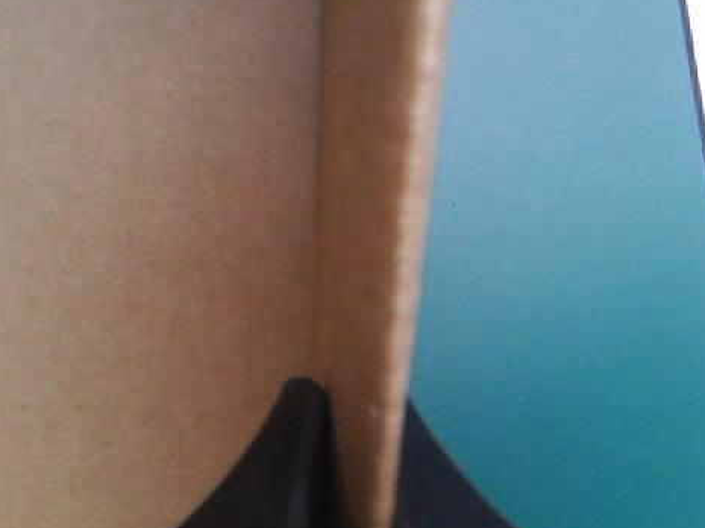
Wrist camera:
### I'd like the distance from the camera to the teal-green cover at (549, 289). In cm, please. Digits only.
22.1

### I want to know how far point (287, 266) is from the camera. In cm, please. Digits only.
17.9

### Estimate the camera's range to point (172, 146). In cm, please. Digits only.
17.3

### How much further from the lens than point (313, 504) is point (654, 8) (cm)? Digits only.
12.2

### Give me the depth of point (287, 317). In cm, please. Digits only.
18.1

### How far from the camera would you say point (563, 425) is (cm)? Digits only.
22.9

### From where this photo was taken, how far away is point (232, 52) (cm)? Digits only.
16.9

